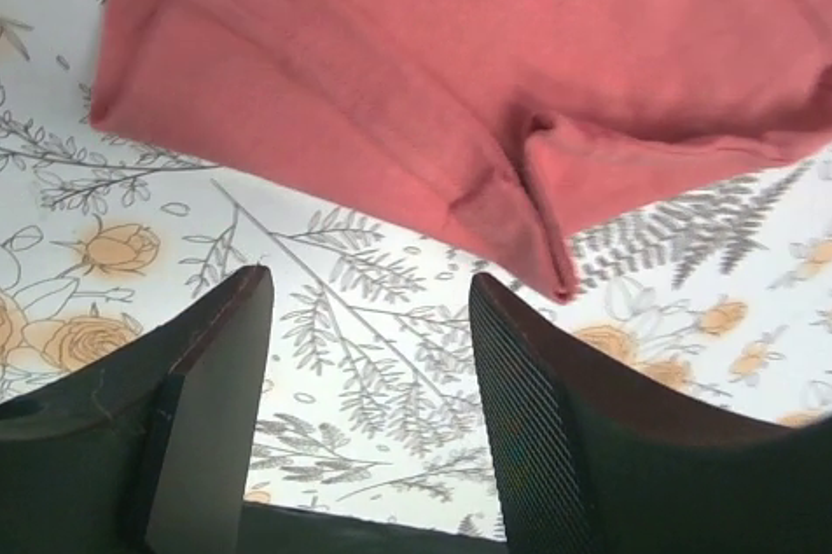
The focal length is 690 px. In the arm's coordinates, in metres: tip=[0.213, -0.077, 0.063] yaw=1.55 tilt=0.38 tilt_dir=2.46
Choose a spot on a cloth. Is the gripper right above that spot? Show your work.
Cloth: at (492, 11)
Going straight down, the gripper lands at: (326, 175)
Error right in the image ≈ 0.041 m
Error up in the image ≈ 0.044 m
Image right, in the arm's axes = (cos(yaw), sin(yaw)) = (cos(1.55), sin(1.55)) = (0.021, 1.000)
Image up, in the arm's axes = (-sin(yaw), cos(yaw)) = (-1.000, 0.021)
Move = error right · image right + error up · image up = 0.041 · (0.021, 1.000) + 0.044 · (-1.000, 0.021) = (-0.043, 0.042) m
Target = tip + move = (0.213, -0.077) + (-0.043, 0.042) = (0.170, -0.035) m
Length of the move = √((-0.043)² + 0.042²) = 0.060 m
Lined up (within 0.02 m)? 0.060 ≥ 0.02, so no
